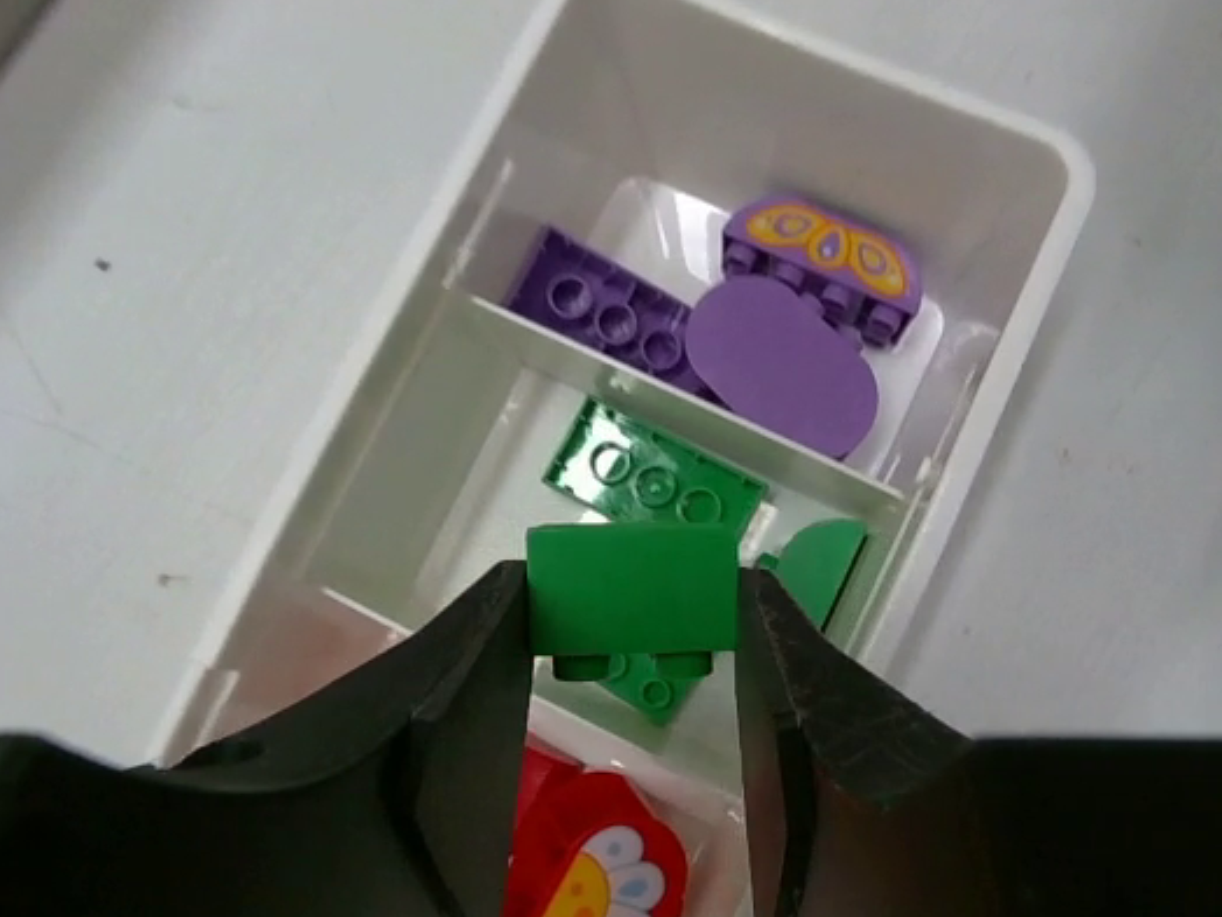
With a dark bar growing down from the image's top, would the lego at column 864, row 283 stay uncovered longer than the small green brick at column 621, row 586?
No.
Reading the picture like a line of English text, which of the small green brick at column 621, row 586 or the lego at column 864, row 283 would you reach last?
The lego.
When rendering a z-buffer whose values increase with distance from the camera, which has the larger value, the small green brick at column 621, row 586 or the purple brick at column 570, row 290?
The purple brick.
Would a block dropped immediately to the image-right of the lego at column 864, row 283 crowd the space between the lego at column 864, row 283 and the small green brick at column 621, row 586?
No.
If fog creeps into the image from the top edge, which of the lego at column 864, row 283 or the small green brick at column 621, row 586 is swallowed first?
The lego.
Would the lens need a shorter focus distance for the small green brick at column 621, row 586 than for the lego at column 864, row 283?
Yes.
